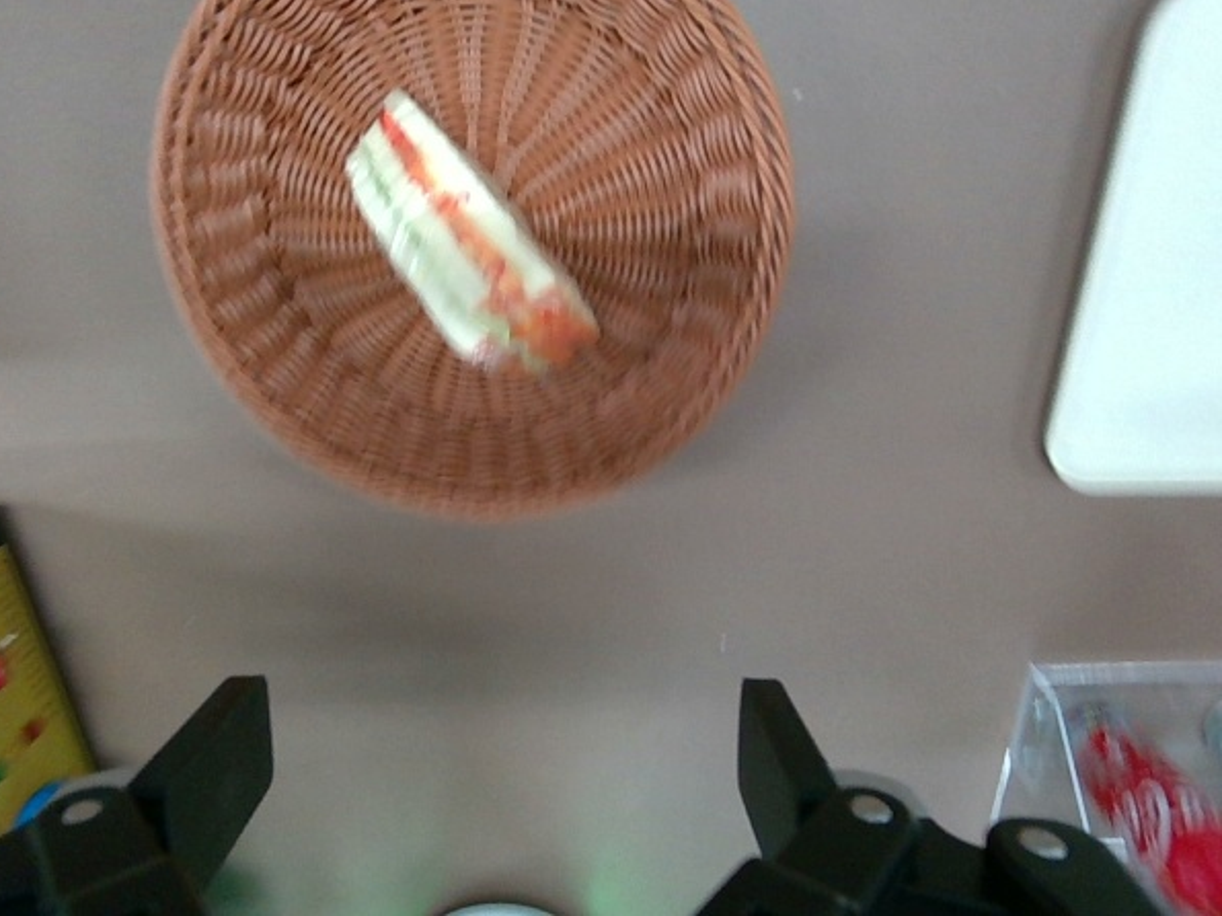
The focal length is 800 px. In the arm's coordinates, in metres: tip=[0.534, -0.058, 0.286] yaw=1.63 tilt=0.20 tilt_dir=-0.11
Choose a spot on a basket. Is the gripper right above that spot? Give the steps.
Basket: at (257, 372)
Where the gripper would land: (562, 339)
Error right in the picture ≈ -0.154 m
Error up in the picture ≈ -0.006 m
Picture right, in the arm's axes = (cos(yaw), sin(yaw)) = (cos(1.63), sin(1.63)) = (-0.059, 0.998)
Picture up, in the arm's axes = (-sin(yaw), cos(yaw)) = (-0.998, -0.059)
Move = error right × picture right + error up × picture up = -0.154 × (-0.059, 0.998) + (-0.006) × (-0.998, -0.059) = (0.015, -0.153) m
Target = tip + move = (0.534, -0.058) + (0.015, -0.153) = (0.549, -0.211) m
Distance to move = √(0.015² + (-0.153)²) = 0.154 m
Lined up (within 0.02 m)? 0.154 ≥ 0.02, so no
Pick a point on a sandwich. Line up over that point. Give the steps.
Sandwich: at (469, 263)
Where the gripper would land: (562, 339)
Error right in the picture ≈ -0.033 m
Error up in the picture ≈ 0.058 m
Picture right, in the arm's axes = (cos(yaw), sin(yaw)) = (cos(1.63), sin(1.63)) = (-0.059, 0.998)
Picture up, in the arm's axes = (-sin(yaw), cos(yaw)) = (-0.998, -0.059)
Move = error right × picture right + error up × picture up = -0.033 × (-0.059, 0.998) + 0.058 × (-0.998, -0.059) = (-0.056, -0.036) m
Target = tip + move = (0.534, -0.058) + (-0.056, -0.036) = (0.478, -0.094) m
Distance to move = √((-0.056)² + (-0.036)²) = 0.067 m
Lined up before moving (within 0.02 m)? 0.067 ≥ 0.02, so no
